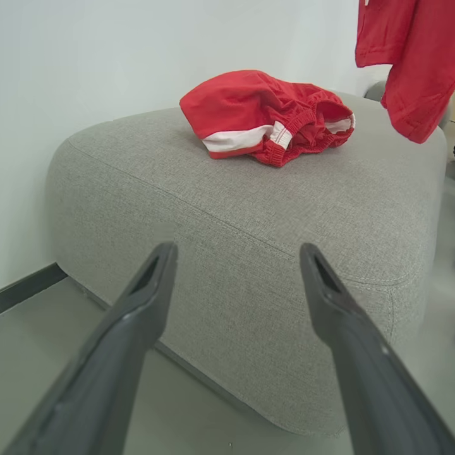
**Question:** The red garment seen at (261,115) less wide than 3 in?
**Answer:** No

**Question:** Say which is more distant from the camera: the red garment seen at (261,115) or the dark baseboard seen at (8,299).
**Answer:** Measured from the camera, the farther of the red garment seen at (261,115) and the dark baseboard seen at (8,299) is the dark baseboard.

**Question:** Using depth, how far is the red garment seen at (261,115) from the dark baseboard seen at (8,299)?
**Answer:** The real-world distance between the red garment seen at (261,115) and the dark baseboard seen at (8,299) is approximately 0.552 m.

